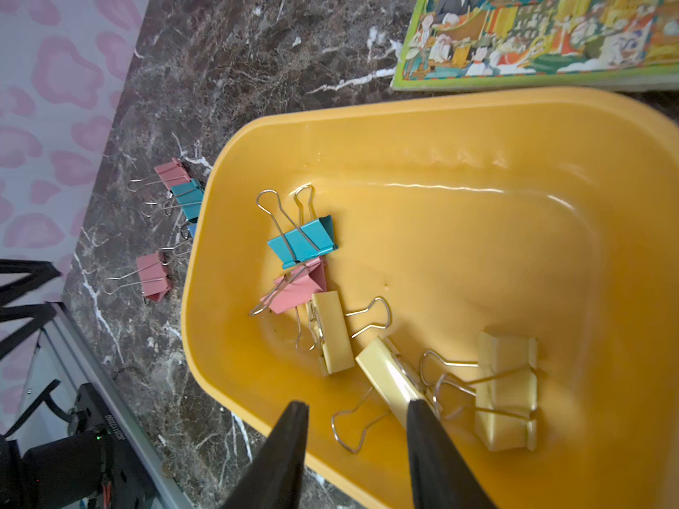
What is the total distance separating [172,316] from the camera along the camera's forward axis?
32.6 centimetres

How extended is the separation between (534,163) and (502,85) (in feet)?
0.200

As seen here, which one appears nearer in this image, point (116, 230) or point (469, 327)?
point (469, 327)

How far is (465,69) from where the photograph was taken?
17.9 centimetres

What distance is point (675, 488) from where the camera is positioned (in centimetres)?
7.1

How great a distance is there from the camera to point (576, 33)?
14.6 centimetres

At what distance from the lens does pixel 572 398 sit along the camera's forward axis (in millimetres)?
132

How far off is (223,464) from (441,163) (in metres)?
0.291

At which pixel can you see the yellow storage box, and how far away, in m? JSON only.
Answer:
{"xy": [610, 199], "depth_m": 0.120}

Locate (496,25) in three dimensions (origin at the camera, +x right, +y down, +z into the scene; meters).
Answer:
(0.097, -0.132, 0.172)

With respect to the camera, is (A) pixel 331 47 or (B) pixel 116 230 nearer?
(A) pixel 331 47

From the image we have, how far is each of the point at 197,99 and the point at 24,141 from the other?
314 millimetres

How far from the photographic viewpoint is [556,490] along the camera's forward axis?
11.3 centimetres

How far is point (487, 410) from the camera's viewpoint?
0.134 metres

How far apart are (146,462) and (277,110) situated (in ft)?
1.217

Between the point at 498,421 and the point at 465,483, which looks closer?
the point at 465,483

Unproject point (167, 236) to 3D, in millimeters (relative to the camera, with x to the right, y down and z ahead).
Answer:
(-206, -20, 354)

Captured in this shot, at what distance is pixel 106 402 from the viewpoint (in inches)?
14.87
